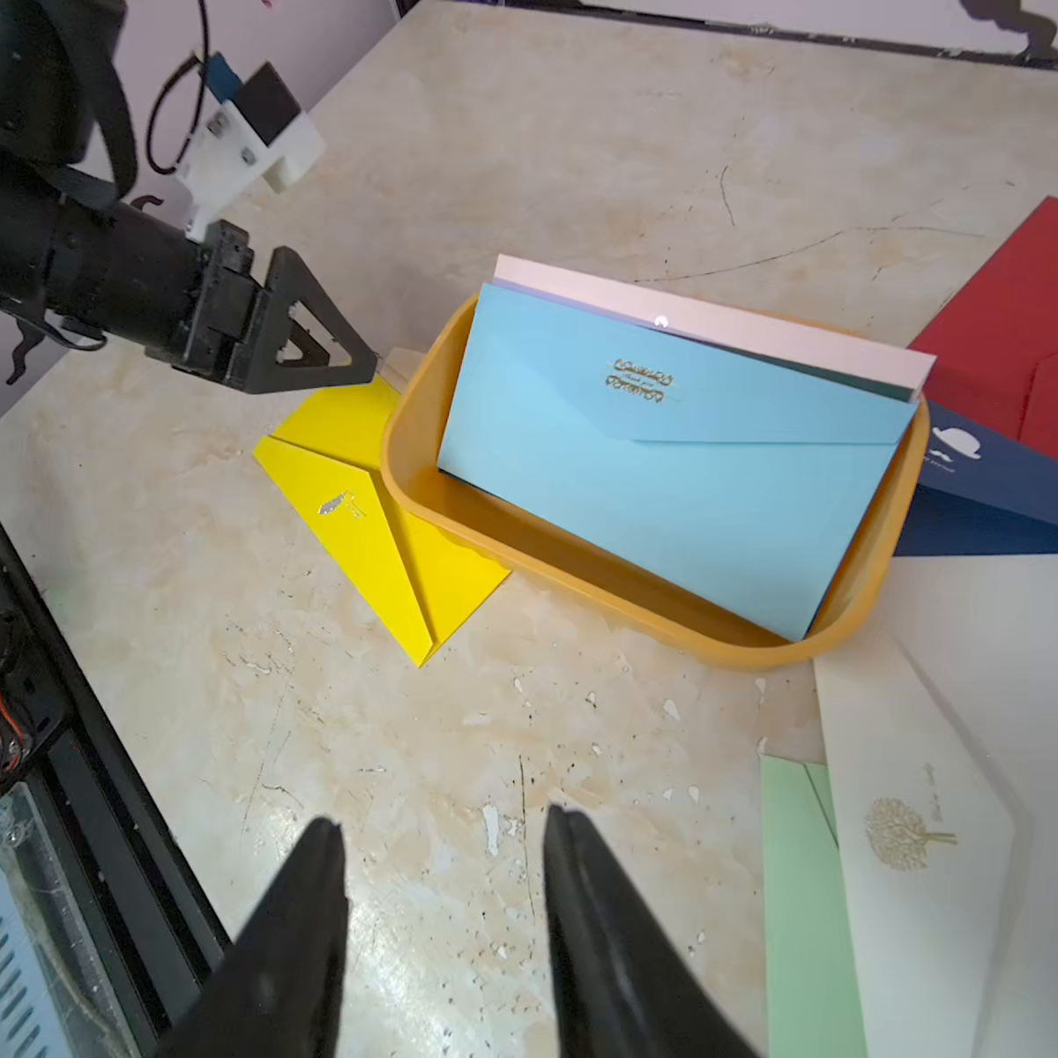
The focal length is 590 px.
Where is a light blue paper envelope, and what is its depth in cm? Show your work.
Location: (708, 460)
Edges: (451, 406), (858, 523)
Size in the image = √((858 - 451)² + (523 - 406)²) = 423 px
Real size ≈ 22.1 cm
Distance from the camera = focal length × real size / size in the image = 590 × 22.1 / 423 = 30.8 cm
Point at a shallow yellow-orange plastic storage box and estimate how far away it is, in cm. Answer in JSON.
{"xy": [456, 497], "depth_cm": 38.4}
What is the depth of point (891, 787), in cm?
25.8
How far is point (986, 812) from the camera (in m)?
0.245
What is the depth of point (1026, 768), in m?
0.247
